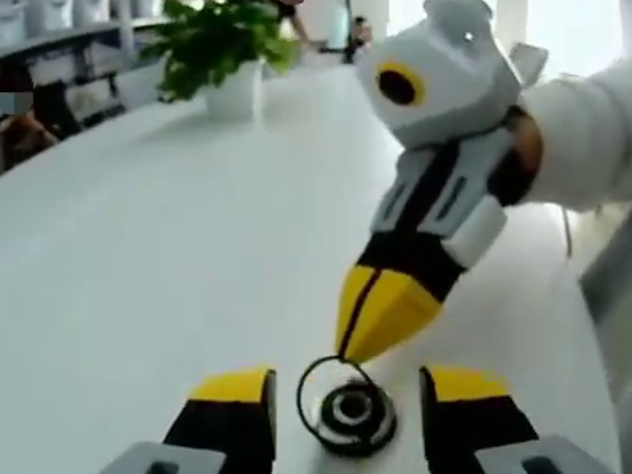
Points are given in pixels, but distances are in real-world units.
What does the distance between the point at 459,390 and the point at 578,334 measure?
0.170 meters

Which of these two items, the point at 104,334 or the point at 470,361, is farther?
the point at 104,334

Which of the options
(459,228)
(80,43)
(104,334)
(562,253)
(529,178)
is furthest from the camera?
(80,43)

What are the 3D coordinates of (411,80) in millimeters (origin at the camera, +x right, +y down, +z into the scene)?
(46, -77, 149)

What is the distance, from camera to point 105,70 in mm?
2043

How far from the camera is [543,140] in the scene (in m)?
0.158

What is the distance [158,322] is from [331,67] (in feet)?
5.544

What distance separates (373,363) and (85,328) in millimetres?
219

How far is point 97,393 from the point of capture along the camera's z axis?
0.559 ft

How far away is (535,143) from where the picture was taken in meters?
0.155

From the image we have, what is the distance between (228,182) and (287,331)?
0.863ft

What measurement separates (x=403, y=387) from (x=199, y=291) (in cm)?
16.6

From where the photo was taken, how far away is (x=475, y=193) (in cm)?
13.7

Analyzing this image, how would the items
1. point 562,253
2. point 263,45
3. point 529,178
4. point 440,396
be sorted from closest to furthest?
point 440,396, point 529,178, point 562,253, point 263,45

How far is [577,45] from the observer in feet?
10.163

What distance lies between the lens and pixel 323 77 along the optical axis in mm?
1273

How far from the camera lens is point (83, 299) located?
0.245 meters

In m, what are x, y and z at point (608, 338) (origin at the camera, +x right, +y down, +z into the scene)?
(0.225, 0.085, 0.182)

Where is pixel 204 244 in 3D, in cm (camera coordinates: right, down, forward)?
(-10.6, 0.8, 30.9)

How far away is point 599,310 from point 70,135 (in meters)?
2.066

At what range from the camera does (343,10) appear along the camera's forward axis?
1.752 meters

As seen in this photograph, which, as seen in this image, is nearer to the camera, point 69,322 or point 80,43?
point 69,322

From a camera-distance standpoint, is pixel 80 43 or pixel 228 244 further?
pixel 80 43
